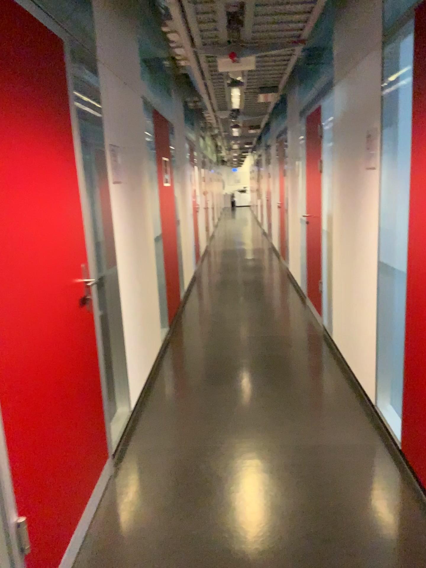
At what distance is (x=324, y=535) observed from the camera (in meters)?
1.96

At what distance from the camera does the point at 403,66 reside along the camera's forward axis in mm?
2346

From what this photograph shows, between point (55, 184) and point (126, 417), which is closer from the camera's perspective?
point (55, 184)

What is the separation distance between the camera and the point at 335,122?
3.27 metres

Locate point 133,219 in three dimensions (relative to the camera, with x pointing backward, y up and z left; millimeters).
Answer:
(-3479, 429, 582)

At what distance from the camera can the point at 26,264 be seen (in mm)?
1601

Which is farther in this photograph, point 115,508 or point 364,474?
point 364,474

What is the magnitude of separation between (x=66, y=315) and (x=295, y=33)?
86.1 inches

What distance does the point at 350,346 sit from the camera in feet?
10.8

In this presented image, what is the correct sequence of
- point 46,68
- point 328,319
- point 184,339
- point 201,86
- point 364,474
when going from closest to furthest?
point 46,68, point 364,474, point 328,319, point 201,86, point 184,339

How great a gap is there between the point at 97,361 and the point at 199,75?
2.42 m

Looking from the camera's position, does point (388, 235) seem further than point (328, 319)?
No

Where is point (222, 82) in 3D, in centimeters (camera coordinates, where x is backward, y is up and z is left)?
(-402, 167, -8)

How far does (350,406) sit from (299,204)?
2.52 m

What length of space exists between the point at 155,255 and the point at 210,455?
215cm

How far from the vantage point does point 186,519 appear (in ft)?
6.86

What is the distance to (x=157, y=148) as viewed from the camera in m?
4.53

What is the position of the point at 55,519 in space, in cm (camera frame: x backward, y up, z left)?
(-177, -91, 59)

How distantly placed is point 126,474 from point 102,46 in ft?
7.75

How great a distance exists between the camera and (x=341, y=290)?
3414mm

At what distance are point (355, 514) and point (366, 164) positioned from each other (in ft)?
6.11

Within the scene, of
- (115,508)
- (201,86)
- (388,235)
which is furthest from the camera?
(201,86)

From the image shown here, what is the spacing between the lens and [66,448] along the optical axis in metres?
1.89
